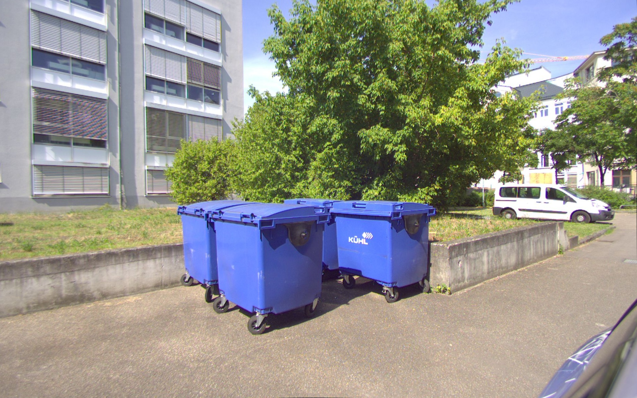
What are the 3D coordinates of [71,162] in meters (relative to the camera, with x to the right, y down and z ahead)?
(-10.59, -1.40, 14.38)

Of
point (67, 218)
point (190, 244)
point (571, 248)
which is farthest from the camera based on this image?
point (67, 218)

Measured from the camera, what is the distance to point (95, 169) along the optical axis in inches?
595

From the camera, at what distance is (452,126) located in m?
8.10

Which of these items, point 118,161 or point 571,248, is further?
point 118,161

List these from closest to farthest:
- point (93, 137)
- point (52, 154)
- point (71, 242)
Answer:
point (71, 242) < point (52, 154) < point (93, 137)

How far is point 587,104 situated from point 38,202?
40448 mm

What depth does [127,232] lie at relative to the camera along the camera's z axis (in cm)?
698

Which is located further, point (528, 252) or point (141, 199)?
point (141, 199)

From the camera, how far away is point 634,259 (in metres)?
7.41

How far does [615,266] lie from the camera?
21.9 ft

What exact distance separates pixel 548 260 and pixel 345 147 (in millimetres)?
5434

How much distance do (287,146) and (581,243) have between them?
884 cm

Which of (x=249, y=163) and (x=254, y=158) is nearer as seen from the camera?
(x=254, y=158)

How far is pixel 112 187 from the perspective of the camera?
15.6 m

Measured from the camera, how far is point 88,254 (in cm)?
453

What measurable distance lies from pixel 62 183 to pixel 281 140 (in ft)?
35.5

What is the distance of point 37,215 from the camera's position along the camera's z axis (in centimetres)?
1126

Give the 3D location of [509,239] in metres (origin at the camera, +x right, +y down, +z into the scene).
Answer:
(3.68, 0.80, 6.21)

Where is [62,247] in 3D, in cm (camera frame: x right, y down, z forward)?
(-360, 73, 471)

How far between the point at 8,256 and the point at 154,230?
2.88 metres

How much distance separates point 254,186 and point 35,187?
397 inches

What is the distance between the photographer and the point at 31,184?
534 inches
